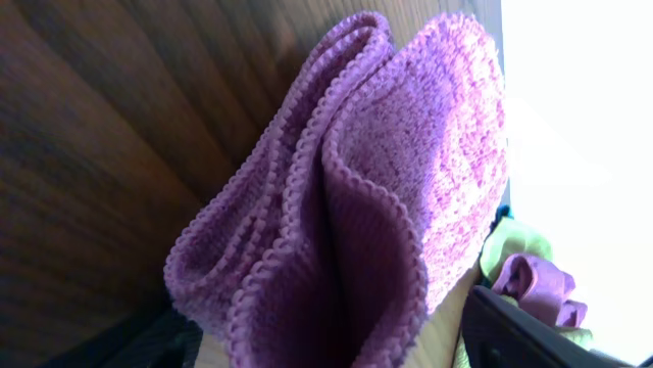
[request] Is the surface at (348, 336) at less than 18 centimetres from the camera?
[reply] Yes
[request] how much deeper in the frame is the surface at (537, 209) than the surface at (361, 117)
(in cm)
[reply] 51.4 centimetres
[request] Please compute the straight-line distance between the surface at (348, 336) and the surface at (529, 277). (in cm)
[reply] 42.1 centimetres
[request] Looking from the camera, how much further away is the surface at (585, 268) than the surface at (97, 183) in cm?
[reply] 53.1 centimetres
